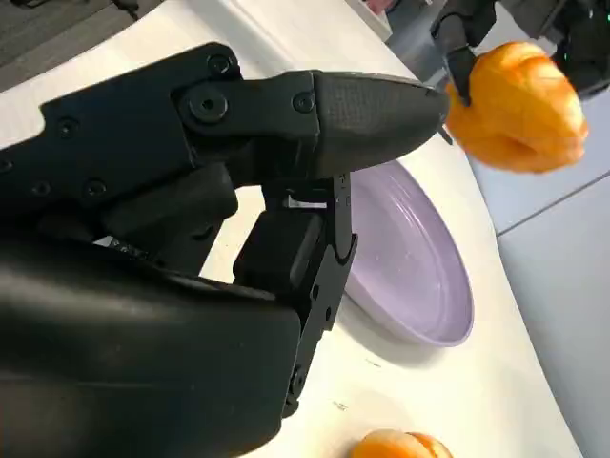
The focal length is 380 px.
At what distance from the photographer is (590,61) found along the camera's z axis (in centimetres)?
23.0

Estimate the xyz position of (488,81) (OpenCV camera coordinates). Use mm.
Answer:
(103, -85, 209)

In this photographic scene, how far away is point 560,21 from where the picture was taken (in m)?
0.238

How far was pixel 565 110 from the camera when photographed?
18.9 cm

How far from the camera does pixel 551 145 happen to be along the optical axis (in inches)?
7.86

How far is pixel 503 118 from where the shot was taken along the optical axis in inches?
8.25

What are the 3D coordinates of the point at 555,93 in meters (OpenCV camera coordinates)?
(0.129, -0.072, 0.191)

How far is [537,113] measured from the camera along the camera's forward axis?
195 millimetres

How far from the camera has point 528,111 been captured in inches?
7.76

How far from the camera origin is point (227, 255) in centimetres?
19.9

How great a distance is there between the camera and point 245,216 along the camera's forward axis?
8.81 inches

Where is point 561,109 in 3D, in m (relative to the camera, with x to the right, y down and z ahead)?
(0.132, -0.063, 0.190)
